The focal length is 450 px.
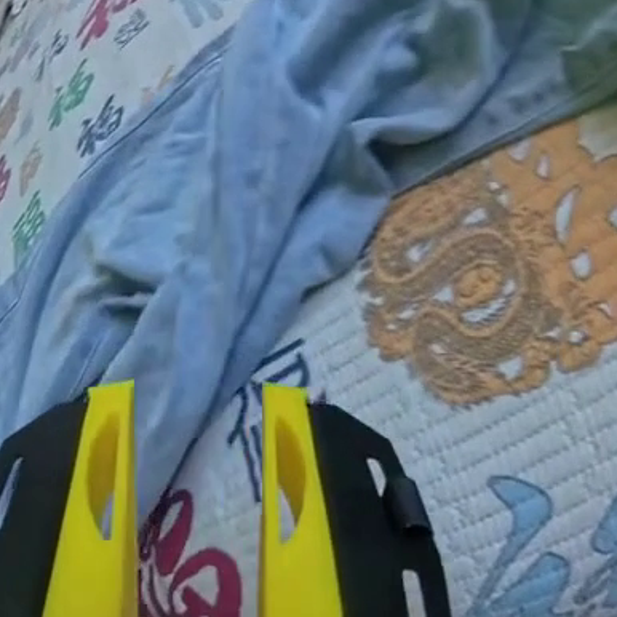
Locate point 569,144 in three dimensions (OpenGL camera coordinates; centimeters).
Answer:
(13.8, 8.9, -21.8)

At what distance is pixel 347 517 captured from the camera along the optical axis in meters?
0.078

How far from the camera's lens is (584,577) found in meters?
0.156

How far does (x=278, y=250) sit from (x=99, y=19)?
22.32 inches

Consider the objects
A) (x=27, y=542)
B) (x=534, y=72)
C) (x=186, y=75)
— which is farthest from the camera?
(x=186, y=75)

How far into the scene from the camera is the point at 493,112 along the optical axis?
24.3 cm

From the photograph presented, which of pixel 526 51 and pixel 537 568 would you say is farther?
pixel 526 51

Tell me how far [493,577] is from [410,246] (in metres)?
0.169

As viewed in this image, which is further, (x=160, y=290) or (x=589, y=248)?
(x=160, y=290)

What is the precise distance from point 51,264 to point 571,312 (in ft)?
1.385

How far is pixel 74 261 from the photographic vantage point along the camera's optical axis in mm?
380

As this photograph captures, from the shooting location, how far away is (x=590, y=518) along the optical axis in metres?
0.164

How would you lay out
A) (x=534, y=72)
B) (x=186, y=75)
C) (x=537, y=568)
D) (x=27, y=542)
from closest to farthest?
(x=27, y=542) < (x=537, y=568) < (x=534, y=72) < (x=186, y=75)

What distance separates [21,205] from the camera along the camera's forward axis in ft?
1.729

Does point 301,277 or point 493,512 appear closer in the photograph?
point 493,512

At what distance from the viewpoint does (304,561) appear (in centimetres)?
6.9

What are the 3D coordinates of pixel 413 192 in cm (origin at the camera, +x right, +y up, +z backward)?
(6.0, 6.6, -25.9)

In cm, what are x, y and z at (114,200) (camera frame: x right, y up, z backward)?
(-16.8, 10.2, -37.9)

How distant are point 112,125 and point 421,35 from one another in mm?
332

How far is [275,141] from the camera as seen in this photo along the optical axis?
266 millimetres

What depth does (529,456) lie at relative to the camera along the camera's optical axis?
186 mm

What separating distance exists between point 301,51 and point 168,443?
0.258 meters
